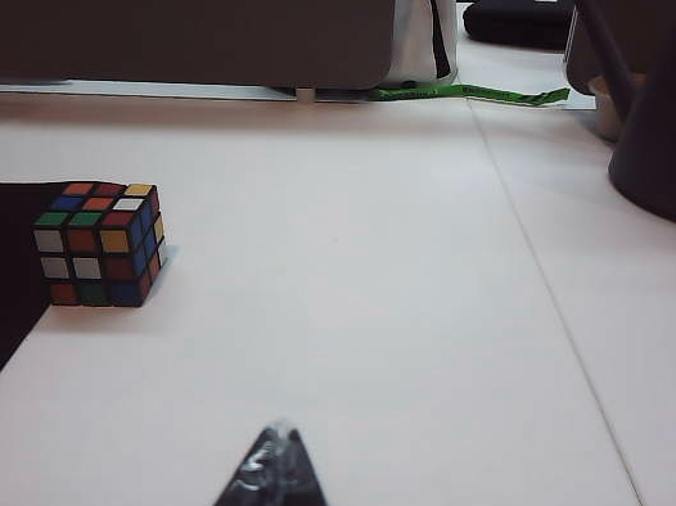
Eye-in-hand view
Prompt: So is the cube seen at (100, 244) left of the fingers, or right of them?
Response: For the cube seen at (100, 244), it's left.

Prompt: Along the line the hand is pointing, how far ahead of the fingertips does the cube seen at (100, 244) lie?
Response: About 217 mm.

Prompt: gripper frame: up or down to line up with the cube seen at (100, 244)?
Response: The gripper should go down.

